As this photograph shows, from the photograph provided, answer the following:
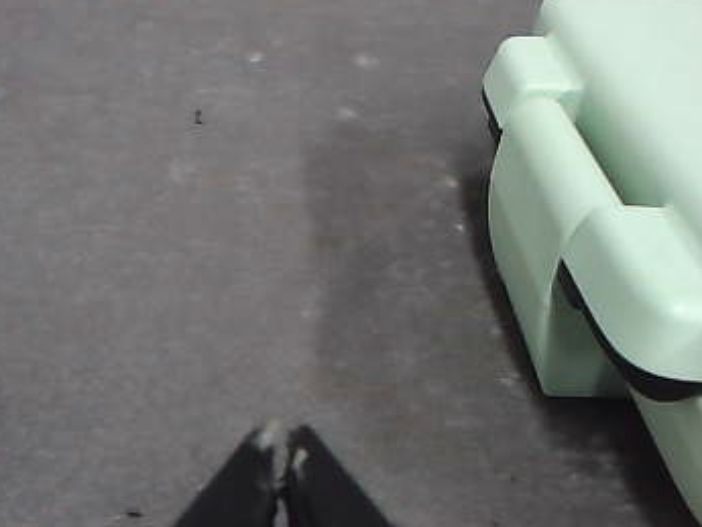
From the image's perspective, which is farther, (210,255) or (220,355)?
(210,255)

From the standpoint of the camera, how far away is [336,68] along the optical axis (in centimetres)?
52.0

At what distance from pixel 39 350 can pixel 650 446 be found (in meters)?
0.198

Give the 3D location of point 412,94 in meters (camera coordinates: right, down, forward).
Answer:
(0.033, -0.091, 0.499)

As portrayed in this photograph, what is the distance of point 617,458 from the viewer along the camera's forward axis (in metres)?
0.292

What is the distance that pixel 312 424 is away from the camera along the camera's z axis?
0.951 ft

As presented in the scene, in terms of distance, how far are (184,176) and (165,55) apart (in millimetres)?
136

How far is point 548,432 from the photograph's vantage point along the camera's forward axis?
298 millimetres

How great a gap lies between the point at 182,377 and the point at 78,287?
6.2 centimetres

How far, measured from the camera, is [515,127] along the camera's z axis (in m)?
0.324

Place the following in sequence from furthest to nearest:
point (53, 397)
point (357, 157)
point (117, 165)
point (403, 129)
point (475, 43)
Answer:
point (475, 43) → point (403, 129) → point (357, 157) → point (117, 165) → point (53, 397)

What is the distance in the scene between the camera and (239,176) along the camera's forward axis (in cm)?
41.0

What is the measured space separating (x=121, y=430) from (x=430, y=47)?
35.2 centimetres

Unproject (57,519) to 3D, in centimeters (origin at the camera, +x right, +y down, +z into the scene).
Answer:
(-8.0, 7.0, 25.0)

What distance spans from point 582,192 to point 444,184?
5.91 inches

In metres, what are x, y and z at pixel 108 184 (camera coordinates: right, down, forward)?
(-0.105, -0.035, 0.395)

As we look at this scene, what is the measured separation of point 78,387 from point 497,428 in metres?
0.134

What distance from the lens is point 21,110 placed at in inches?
17.44

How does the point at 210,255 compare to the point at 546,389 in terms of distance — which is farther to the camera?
the point at 210,255

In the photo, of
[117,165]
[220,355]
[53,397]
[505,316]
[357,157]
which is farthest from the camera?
[357,157]

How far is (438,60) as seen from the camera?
0.540m

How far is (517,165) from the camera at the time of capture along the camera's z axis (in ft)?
1.038

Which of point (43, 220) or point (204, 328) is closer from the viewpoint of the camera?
point (204, 328)
